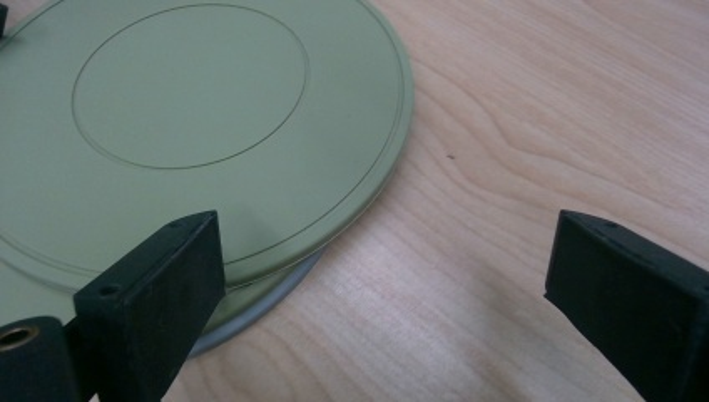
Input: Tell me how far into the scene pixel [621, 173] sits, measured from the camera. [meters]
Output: Pixel [621, 173] sits 0.136m from the camera.
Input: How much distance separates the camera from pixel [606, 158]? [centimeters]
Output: In this image, the depth of pixel [606, 158] is roughly 13.9cm.
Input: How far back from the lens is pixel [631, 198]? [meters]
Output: The camera is separated from pixel [631, 198] by 0.131m.
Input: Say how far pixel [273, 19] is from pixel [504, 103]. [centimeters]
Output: Measured point to point, pixel [273, 19] and pixel [504, 103] are 9.8cm apart.
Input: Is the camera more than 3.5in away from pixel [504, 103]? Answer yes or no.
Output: Yes
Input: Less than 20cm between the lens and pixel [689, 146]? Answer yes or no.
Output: Yes
